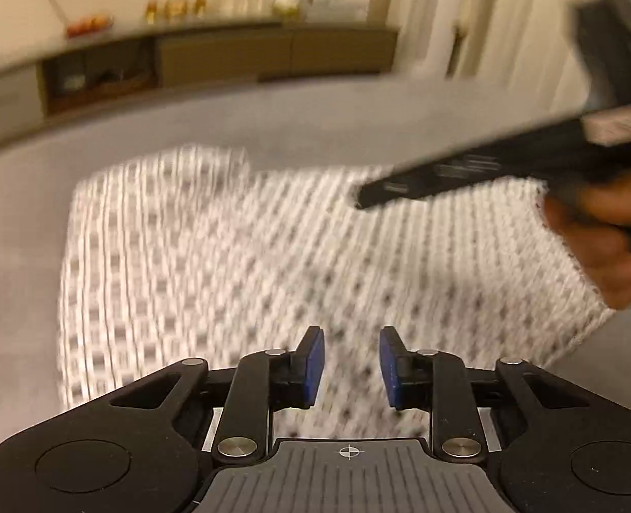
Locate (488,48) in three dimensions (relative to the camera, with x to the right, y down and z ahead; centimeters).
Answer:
(88.7, -110.7, 165.4)

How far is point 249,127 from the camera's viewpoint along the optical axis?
408mm

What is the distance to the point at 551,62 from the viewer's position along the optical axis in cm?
139.7

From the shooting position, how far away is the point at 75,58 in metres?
1.173

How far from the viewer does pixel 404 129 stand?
1.453ft

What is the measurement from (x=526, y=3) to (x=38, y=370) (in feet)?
6.973

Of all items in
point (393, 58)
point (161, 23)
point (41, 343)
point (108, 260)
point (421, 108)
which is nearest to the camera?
point (41, 343)

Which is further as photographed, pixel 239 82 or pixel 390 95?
pixel 239 82

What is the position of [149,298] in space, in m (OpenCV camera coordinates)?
(-0.101, 0.025, 0.214)

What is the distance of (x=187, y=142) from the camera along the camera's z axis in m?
0.372

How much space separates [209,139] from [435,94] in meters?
0.397

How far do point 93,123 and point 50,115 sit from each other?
3.527 ft

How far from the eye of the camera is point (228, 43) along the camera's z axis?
131.6 centimetres

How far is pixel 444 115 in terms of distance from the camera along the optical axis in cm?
50.7

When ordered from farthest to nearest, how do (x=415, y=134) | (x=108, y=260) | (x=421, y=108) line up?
1. (x=421, y=108)
2. (x=415, y=134)
3. (x=108, y=260)

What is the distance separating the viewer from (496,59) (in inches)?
64.59

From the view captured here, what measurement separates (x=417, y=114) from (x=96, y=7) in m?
1.546

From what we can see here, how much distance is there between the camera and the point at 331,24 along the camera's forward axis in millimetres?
1516

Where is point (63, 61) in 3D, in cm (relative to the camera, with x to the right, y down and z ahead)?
(-104.9, -77.0, 114.6)

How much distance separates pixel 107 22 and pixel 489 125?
4.903 ft

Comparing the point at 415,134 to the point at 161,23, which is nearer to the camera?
the point at 415,134

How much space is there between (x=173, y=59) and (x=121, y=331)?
138.3cm

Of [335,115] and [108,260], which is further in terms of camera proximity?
[335,115]
